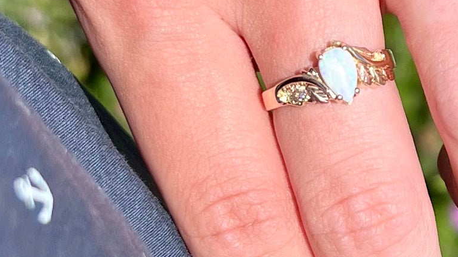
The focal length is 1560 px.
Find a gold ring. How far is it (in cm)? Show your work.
Location: (332, 77)
Edges: (262, 100), (394, 57)
Span in the image = sqrt((394 - 262)**2 + (100 - 57)**2) = 139 px
Real span ~ 2.0 cm
Distance = focal length * real span / span in the image = 1560 * 2.0 / 139 = 22.4 cm
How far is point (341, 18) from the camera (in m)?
0.230
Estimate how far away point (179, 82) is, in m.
0.233
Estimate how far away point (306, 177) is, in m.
0.232
